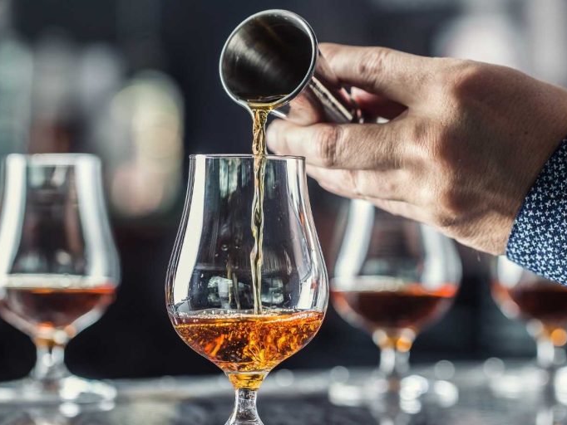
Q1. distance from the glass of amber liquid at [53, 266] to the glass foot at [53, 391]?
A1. That's roughly 71 mm.

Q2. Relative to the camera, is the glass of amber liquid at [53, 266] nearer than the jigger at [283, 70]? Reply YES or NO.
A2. NO

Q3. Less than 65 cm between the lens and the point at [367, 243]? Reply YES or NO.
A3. NO

